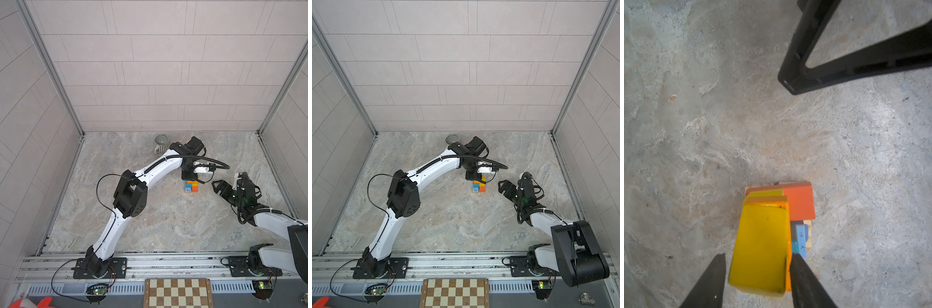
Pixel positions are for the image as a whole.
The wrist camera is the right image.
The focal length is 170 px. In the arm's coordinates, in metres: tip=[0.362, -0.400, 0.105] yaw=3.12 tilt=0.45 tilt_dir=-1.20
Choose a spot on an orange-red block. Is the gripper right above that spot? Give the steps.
Orange-red block: at (800, 205)
Going straight down, the gripper lands at: (757, 264)
Error right in the picture ~ 0.027 m
Error up in the picture ~ 0.013 m
Picture right, in the arm's axes = (cos(yaw), sin(yaw)) = (cos(3.12), sin(3.12)) = (-1.000, 0.022)
Picture up, in the arm's axes = (-sin(yaw), cos(yaw)) = (-0.022, -1.000)
Move = error right * picture right + error up * picture up = 0.027 * (-1.000, 0.022) + 0.013 * (-0.022, -1.000) = (-0.027, -0.012) m
New position = tip + move = (0.362, -0.400) + (-0.027, -0.012) = (0.335, -0.412) m
Length of the move = sqrt((-0.027)**2 + (-0.012)**2) = 0.030 m
Lined up (within 0.02 m)? 0.030 >= 0.02, so no
